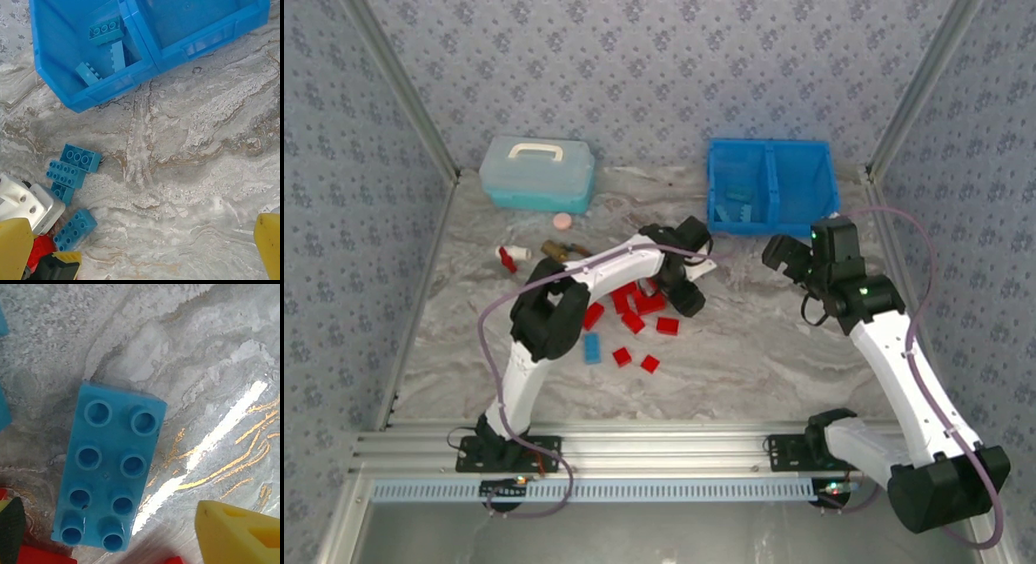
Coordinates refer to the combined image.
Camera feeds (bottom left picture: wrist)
What lateral and vertical jog brings the TCP onto the line toward the blue brick at 110,467? Right by 1 mm; up by 16 mm
Along the approach direction, how far is the blue brick at 110,467 past the fingertips? Approximately 7 mm
